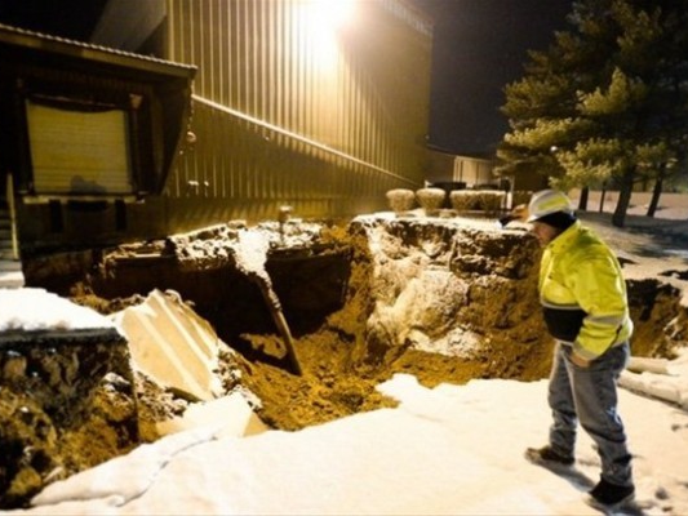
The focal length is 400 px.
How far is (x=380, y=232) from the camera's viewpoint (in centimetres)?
1041

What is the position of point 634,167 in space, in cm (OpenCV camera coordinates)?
(729, -228, 986)

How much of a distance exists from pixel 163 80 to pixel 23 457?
6.66m

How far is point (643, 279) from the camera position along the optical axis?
7.23m

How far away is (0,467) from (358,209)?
10.4m

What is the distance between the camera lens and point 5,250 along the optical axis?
585cm

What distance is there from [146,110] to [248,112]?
2.20 metres

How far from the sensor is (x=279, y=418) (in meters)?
6.68

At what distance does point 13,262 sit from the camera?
5.54 meters

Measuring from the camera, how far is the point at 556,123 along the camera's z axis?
1061cm

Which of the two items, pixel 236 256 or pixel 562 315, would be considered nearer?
pixel 562 315

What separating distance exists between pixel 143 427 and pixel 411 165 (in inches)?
482

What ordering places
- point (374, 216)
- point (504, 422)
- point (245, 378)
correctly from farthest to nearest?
point (374, 216)
point (245, 378)
point (504, 422)

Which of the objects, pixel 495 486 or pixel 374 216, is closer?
pixel 495 486

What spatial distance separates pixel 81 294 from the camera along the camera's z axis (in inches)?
258

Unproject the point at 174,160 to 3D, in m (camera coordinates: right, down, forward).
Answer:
(-3.22, -1.87, 7.78)

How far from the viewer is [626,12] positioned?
366 inches

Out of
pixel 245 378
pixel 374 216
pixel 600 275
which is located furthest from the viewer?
pixel 374 216

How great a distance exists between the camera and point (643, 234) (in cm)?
1148

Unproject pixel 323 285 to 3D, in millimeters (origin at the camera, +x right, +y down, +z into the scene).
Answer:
(-522, 713, 10380)

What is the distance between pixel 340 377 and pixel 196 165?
5.35 meters

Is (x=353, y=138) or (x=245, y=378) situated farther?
(x=353, y=138)

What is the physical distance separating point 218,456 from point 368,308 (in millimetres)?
7043
